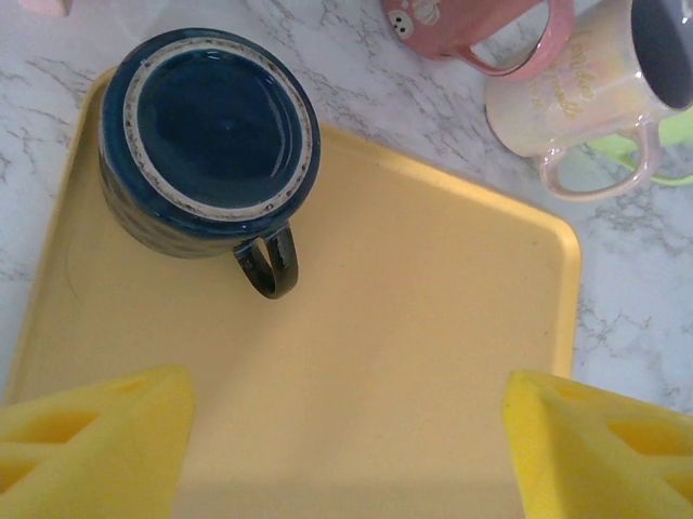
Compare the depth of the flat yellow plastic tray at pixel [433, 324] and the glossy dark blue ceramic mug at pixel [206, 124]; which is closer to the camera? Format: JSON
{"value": "glossy dark blue ceramic mug"}
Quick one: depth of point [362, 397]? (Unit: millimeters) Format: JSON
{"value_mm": 275}
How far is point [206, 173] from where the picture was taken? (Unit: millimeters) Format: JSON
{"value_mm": 158}
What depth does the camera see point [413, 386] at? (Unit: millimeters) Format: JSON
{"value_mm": 294}
